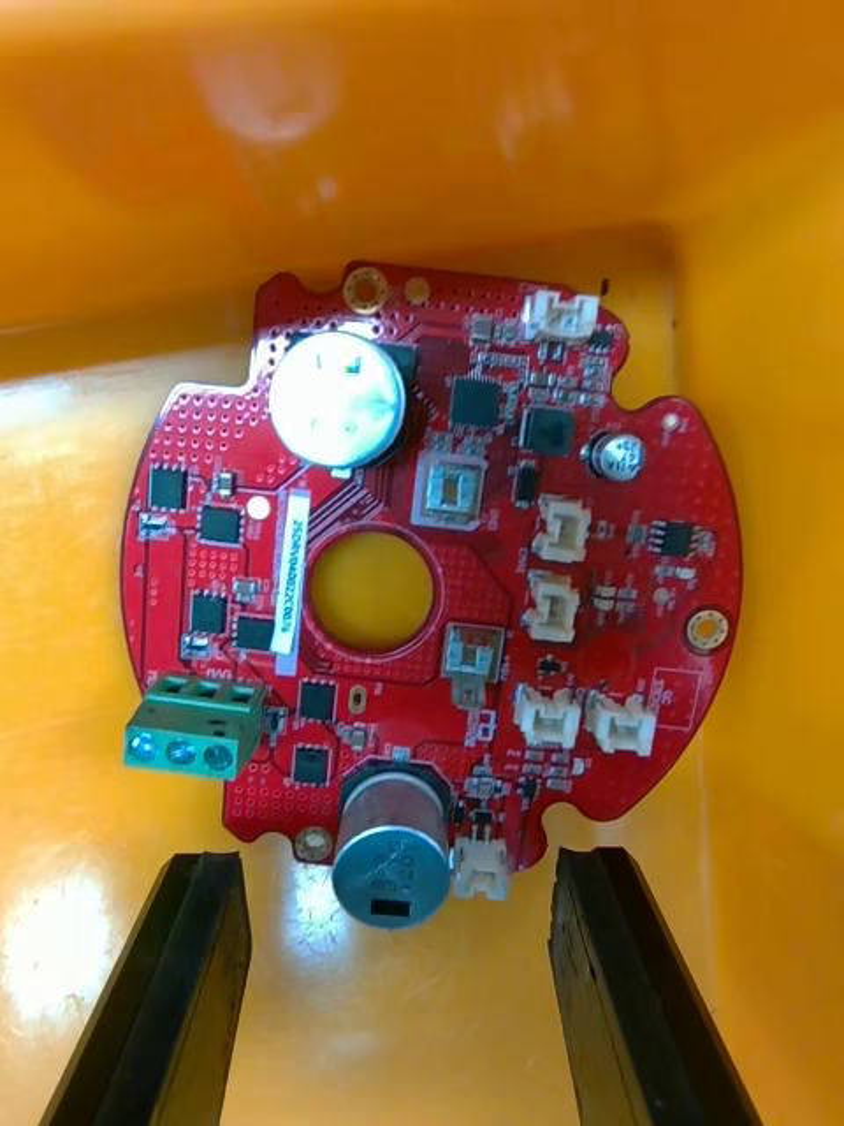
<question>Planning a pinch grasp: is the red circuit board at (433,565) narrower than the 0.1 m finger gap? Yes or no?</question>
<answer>yes</answer>
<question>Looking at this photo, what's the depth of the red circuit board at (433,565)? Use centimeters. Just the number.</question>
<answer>10.1</answer>
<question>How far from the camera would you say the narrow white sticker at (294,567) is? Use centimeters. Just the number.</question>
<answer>10.1</answer>
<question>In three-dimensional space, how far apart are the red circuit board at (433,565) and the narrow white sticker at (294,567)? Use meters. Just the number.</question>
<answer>0.020</answer>
